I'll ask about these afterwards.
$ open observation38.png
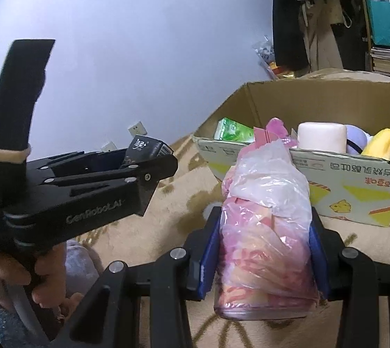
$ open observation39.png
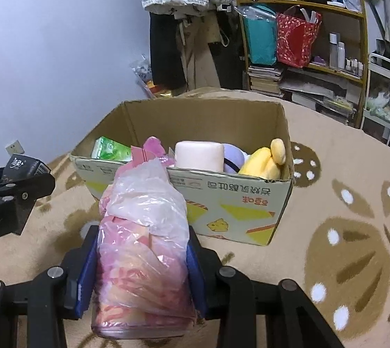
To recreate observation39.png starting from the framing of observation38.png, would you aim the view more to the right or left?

right

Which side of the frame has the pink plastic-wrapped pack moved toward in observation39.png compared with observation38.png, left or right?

left

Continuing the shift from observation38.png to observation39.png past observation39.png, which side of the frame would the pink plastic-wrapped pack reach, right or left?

left

